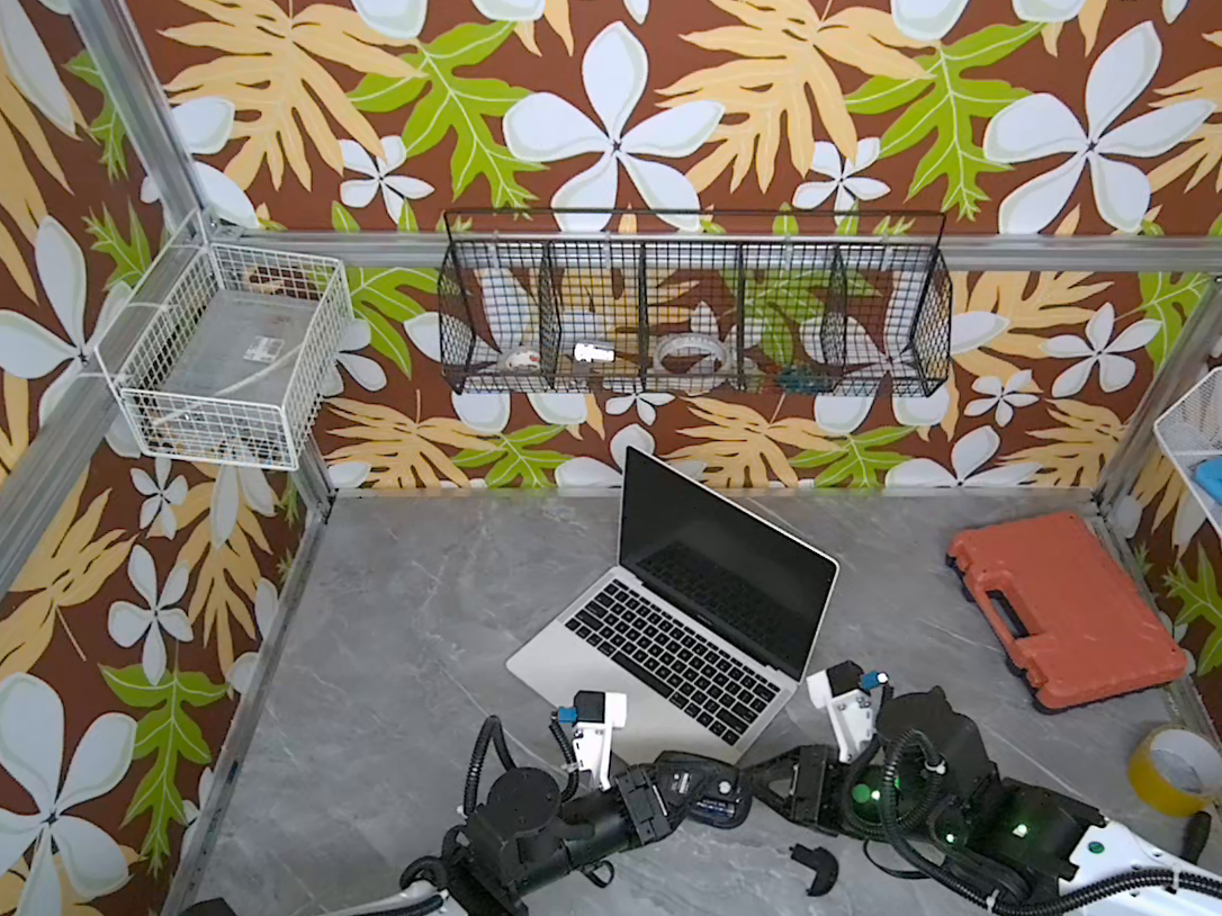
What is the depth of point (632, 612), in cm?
108.2
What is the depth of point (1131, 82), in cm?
82.0
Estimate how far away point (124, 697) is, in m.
0.820
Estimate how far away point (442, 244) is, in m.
0.916
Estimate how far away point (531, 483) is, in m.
1.264
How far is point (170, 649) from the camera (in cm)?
89.9
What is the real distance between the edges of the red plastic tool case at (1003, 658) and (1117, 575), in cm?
19.8
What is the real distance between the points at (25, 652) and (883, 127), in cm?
94.3
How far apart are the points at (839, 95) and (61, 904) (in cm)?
105.9
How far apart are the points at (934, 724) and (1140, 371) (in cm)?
76.4
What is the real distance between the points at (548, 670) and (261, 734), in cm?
34.7
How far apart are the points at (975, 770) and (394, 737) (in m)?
0.679
